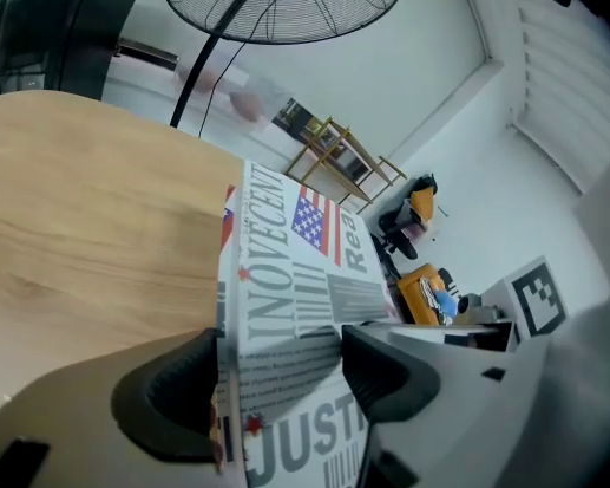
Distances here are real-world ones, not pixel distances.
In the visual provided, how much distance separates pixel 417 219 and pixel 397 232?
304 mm

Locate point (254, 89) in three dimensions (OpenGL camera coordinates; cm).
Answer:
(-22.1, 75.5, -66.7)

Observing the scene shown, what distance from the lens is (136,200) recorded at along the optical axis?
0.127 m

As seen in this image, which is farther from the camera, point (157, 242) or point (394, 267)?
point (394, 267)

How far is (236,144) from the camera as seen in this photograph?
0.954 m

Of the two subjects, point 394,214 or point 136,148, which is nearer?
point 136,148

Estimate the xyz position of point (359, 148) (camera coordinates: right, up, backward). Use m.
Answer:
(0.344, 0.580, -1.001)

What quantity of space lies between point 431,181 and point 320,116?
1.358 meters

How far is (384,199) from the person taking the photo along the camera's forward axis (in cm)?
180.2

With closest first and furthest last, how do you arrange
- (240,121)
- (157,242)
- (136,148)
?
(157,242)
(136,148)
(240,121)

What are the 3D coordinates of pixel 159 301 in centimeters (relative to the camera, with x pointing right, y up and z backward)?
(-10.9, -4.6, -10.5)

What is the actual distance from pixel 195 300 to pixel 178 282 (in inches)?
0.82

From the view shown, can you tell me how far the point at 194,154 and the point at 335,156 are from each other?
1.488 meters

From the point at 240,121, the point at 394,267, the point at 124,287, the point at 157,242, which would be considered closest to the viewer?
the point at 124,287

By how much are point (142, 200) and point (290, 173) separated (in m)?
1.224

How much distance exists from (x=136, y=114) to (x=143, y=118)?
863 millimetres

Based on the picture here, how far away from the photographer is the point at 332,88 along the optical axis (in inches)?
38.01

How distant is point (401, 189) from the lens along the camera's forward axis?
1.748 metres

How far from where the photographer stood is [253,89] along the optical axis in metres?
0.665

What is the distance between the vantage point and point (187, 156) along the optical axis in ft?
0.700

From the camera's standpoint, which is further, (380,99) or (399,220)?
(399,220)

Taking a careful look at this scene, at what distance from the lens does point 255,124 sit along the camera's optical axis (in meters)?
0.802

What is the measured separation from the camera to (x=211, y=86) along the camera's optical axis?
2.018 feet
